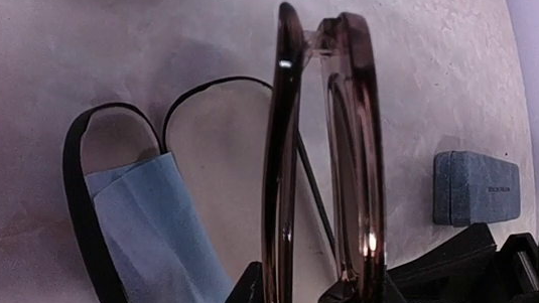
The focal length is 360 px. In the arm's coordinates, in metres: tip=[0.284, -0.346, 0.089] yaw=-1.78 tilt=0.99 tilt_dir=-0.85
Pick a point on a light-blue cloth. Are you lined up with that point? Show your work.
Light-blue cloth: at (177, 284)
Going straight down, the gripper lands at: (211, 249)
Gap right in the image ≈ -0.017 m
Gap up in the image ≈ -0.015 m
Image right, in the arm's axes = (cos(yaw), sin(yaw)) = (cos(-1.78), sin(-1.78)) = (-0.208, -0.978)
Image up, in the arm's axes = (-sin(yaw), cos(yaw)) = (0.978, -0.208)
Move = gap right × image right + gap up × image up = -0.017 × (-0.208, -0.978) + (-0.015) × (0.978, -0.208) = (-0.011, 0.020) m
Goal = tip + move = (0.284, -0.346) + (-0.011, 0.020) = (0.273, -0.326) m
Distance to move = √((-0.011)² + 0.020²) = 0.023 m
Lined up (within 0.02 m)? 0.023 ≥ 0.02, so no
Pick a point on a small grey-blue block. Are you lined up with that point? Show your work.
Small grey-blue block: at (477, 189)
Going straight down, the gripper lands at: (211, 249)
Gap right in the image ≈ 0.232 m
Gap up in the image ≈ 0.021 m
Image right, in the arm's axes = (cos(yaw), sin(yaw)) = (cos(-1.78), sin(-1.78)) = (-0.208, -0.978)
Image up, in the arm's axes = (-sin(yaw), cos(yaw)) = (0.978, -0.208)
Move = gap right × image right + gap up × image up = 0.232 × (-0.208, -0.978) + 0.021 × (0.978, -0.208) = (-0.028, -0.231) m
Goal = tip + move = (0.284, -0.346) + (-0.028, -0.231) = (0.256, -0.577) m
Distance to move = √((-0.028)² + (-0.231)²) = 0.233 m
Lined up (within 0.02 m)? 0.233 ≥ 0.02, so no
